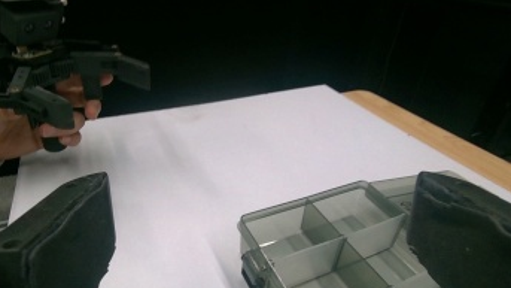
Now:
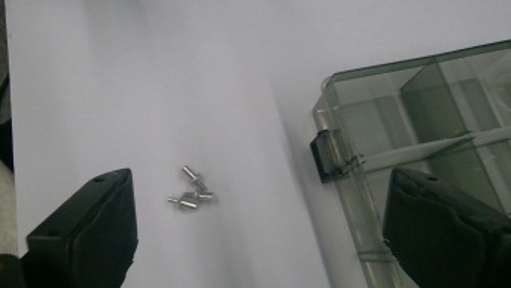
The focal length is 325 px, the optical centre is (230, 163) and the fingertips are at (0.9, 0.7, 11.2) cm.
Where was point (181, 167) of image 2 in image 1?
out of view
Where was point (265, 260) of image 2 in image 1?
out of view
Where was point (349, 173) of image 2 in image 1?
[267, 277]
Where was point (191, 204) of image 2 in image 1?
out of view
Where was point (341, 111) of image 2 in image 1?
[253, 238]
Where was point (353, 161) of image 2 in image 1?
[267, 267]
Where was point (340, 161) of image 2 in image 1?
[258, 270]
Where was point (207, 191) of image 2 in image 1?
out of view
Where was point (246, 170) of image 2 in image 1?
out of view
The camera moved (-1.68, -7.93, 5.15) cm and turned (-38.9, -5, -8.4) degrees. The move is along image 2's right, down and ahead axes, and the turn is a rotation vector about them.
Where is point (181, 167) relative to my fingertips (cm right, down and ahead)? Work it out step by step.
Same point in image 1: out of view, so can't triangulate
Estimated depth ≈ 20.1 cm
Right of the camera = (x − centre x) × depth ÷ focal length = (181 − 230) × 20.1 ÷ 325 = -3.0 cm
Down from the camera = (y − centre y) × depth ÷ focal length = (167 − 163) × 20.1 ÷ 325 = 0.2 cm
Offset = (right, down, depth) − fingertips = (-3.0, 0.2, 20.1) − (0.9, 0.7, 11.2) = (-3.9, -0.5, 8.9) cm
Between the fingers? no
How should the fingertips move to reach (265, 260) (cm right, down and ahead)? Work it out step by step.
Same point in image 1: out of view, so can't triangulate
Estimated depth ≈ 18.8 cm
Right of the camera = (x − centre x) × depth ÷ focal length = (265 − 230) × 18.8 ÷ 325 = 2.0 cm
Down from the camera = (y − centre y) × depth ÷ focal length = (260 − 163) × 18.8 ÷ 325 = 5.6 cm
Offset = (right, down, depth) − fingertips = (2.0, 5.6, 18.8) − (0.9, 0.7, 11.2) = (1.1, 4.9, 7.6) cm
Between the fingers? no
